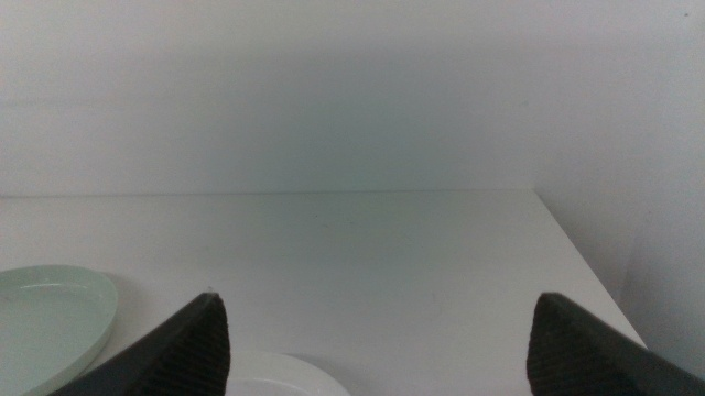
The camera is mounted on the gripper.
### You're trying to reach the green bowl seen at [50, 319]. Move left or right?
Left.

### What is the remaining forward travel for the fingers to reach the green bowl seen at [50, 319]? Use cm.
25.8 cm.

